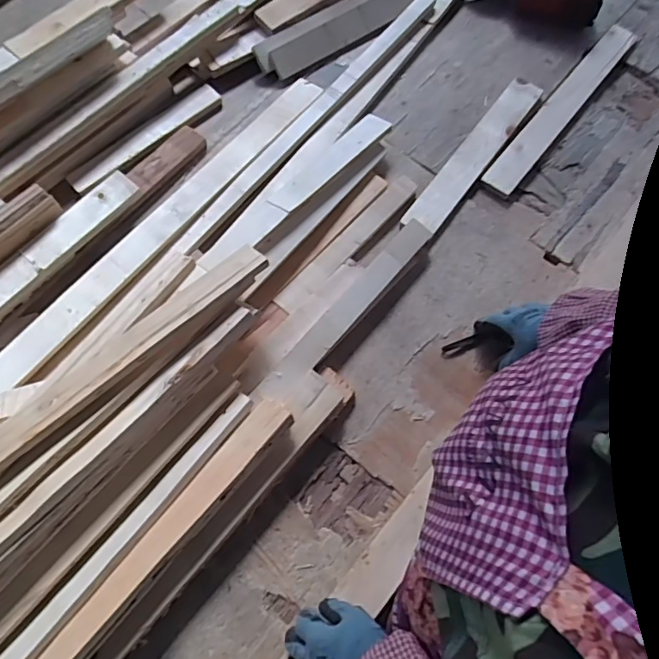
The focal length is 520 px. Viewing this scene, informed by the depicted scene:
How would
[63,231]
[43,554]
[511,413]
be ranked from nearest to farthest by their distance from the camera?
1. [511,413]
2. [43,554]
3. [63,231]

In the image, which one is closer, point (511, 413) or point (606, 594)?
point (606, 594)

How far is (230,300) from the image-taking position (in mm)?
657

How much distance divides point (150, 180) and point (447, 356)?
52.8 centimetres

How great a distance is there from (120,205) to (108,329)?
0.671 ft

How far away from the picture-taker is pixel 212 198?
2.647 ft

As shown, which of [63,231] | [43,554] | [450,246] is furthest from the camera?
[450,246]

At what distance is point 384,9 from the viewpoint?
98.8 centimetres

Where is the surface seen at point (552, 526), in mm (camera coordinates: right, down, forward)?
(108, 96, 254)

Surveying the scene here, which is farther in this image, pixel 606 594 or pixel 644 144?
pixel 644 144

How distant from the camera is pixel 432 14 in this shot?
0.979 metres

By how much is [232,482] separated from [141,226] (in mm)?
401

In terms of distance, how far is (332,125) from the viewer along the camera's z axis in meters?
0.879

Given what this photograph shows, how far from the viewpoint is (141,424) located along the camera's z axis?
608 millimetres

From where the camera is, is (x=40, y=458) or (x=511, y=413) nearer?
(x=511, y=413)

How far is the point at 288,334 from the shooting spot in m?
0.742

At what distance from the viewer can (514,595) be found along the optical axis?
246mm

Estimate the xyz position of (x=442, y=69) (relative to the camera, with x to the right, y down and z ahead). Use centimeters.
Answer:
(20.7, -47.7, 96.1)

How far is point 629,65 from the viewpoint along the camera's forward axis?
968 millimetres

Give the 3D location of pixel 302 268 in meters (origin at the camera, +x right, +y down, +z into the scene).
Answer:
(-0.040, -0.090, 0.779)

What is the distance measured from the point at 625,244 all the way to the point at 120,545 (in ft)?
2.655

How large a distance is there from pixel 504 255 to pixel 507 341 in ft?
0.611

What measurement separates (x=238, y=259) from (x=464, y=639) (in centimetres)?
50.3
